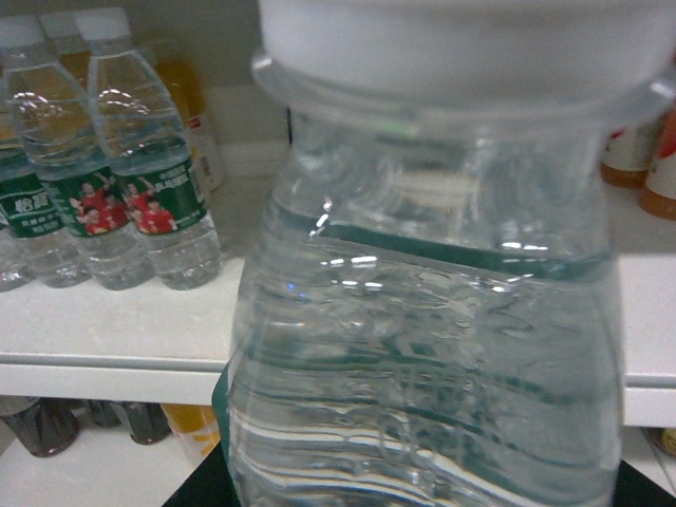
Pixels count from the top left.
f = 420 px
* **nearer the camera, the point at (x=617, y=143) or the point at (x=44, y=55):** The point at (x=44, y=55).
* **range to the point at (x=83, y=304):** 390 mm.
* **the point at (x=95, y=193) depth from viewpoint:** 347 mm.
